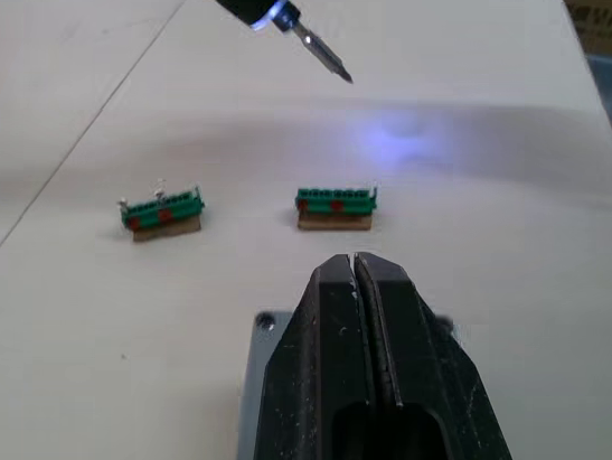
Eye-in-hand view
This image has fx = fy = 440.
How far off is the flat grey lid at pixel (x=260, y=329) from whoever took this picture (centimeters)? About 16.6 cm.
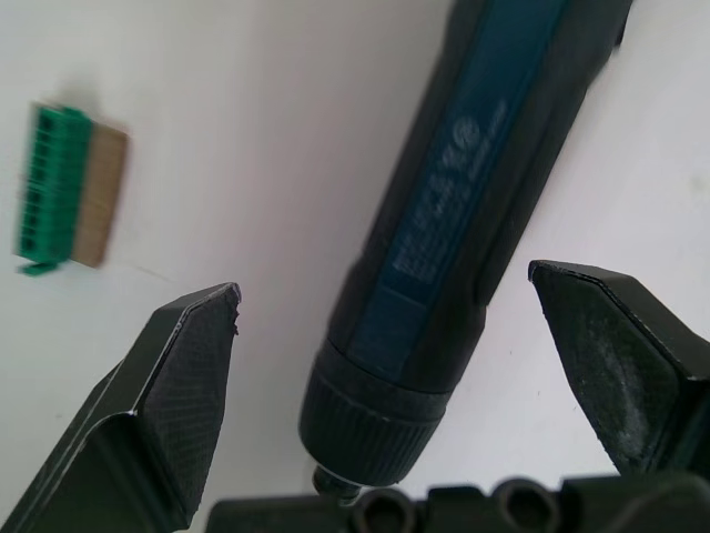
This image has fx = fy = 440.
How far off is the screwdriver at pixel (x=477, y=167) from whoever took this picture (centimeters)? About 8.8 cm.
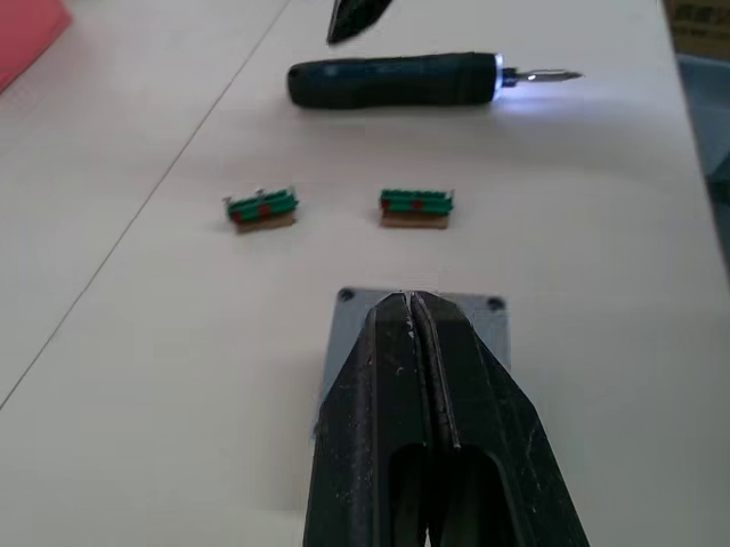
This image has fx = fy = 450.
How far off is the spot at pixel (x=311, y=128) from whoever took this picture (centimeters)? About 36.7 cm.
